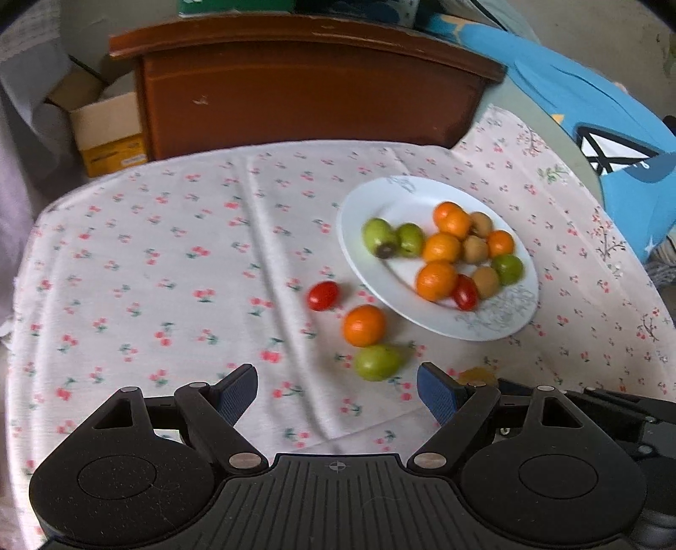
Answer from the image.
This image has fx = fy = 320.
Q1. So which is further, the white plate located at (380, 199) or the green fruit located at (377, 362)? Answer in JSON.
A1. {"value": "white plate"}

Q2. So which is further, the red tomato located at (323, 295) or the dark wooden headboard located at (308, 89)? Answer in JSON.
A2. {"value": "dark wooden headboard"}

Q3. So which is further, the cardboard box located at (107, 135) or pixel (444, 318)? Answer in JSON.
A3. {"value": "cardboard box located at (107, 135)"}

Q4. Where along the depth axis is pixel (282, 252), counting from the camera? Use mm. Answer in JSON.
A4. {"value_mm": 251}

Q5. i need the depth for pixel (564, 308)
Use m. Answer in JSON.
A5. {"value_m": 0.272}

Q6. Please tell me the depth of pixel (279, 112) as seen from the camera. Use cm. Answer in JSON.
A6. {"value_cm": 31.8}

